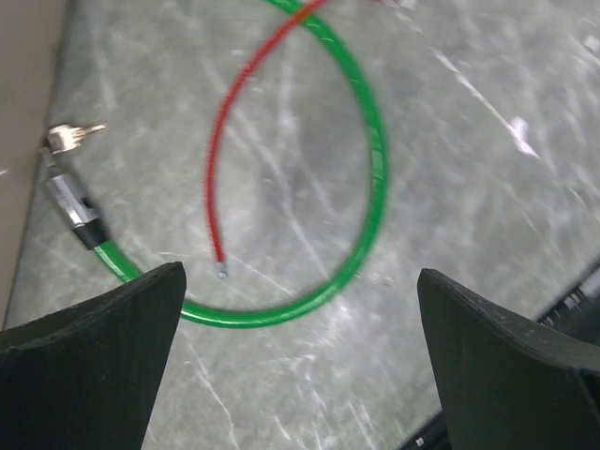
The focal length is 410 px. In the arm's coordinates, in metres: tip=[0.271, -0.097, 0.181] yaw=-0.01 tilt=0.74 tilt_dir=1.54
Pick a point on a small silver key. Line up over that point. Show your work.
Small silver key: at (66, 135)
Spot straight below the gripper: (305, 216)
Error right in the picture ≈ -0.180 m
Error up in the picture ≈ 0.060 m
Picture right, in the arm's axes = (cos(yaw), sin(yaw)) = (cos(-0.01), sin(-0.01)) = (1.000, -0.010)
Picture up, in the arm's axes = (-sin(yaw), cos(yaw)) = (0.010, 1.000)
Move = error right × picture right + error up × picture up = -0.180 × (1.000, -0.010) + 0.060 × (0.010, 1.000) = (-0.179, 0.062) m
New position = tip + move = (0.271, -0.097) + (-0.179, 0.062) = (0.092, -0.035) m
Length of the move = √((-0.179)² + 0.062²) = 0.189 m
Already lined up (within 0.02 m)? 0.189 ≥ 0.02, so no
